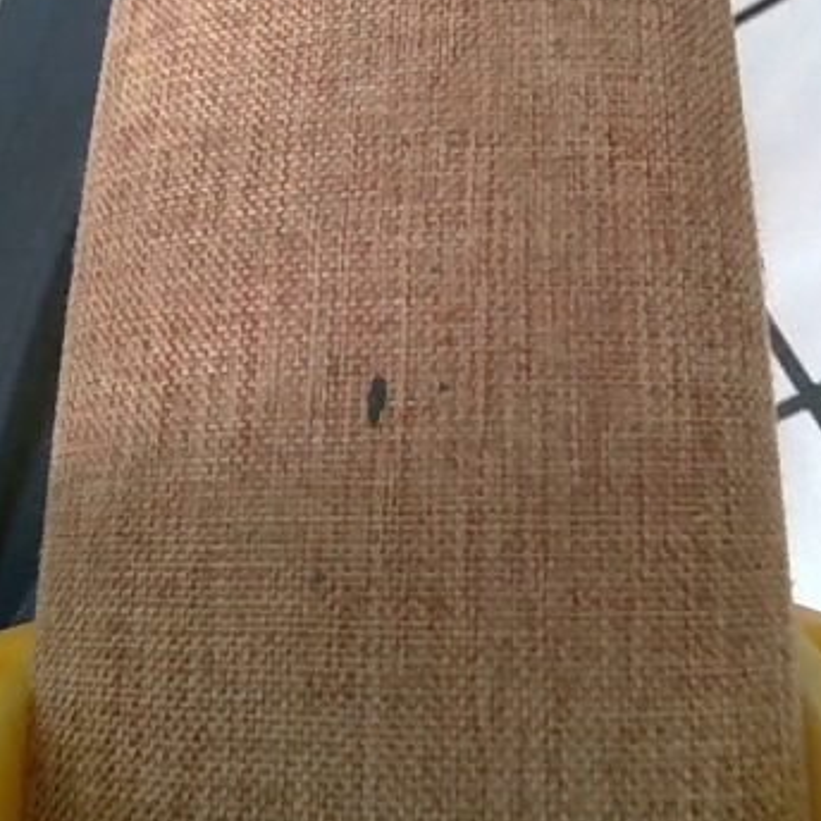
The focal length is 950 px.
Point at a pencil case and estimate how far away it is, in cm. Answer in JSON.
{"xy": [404, 282], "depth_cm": 7.0}
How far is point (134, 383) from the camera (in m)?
0.07
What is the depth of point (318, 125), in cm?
7.4
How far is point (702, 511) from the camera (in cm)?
6.5
